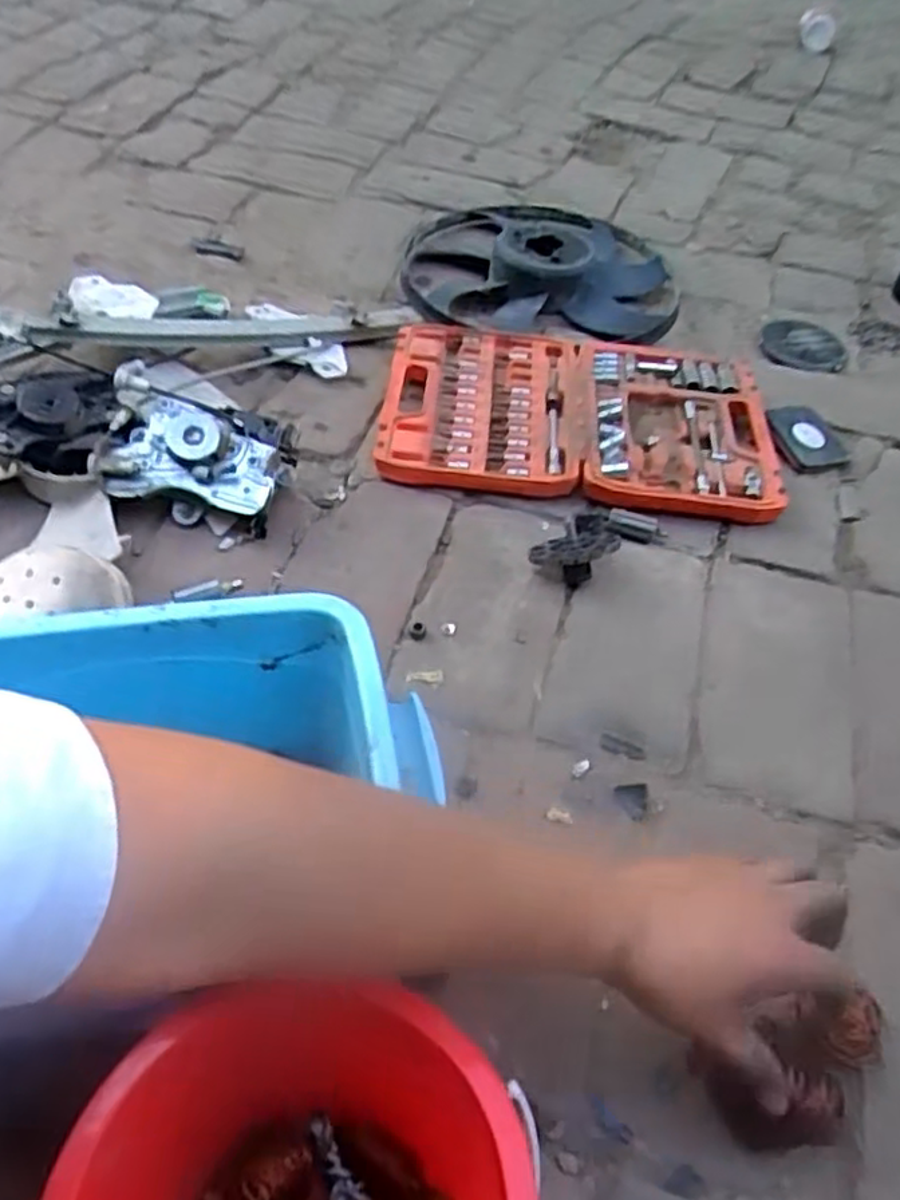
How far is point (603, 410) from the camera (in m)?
0.847
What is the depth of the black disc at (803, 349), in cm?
101.9
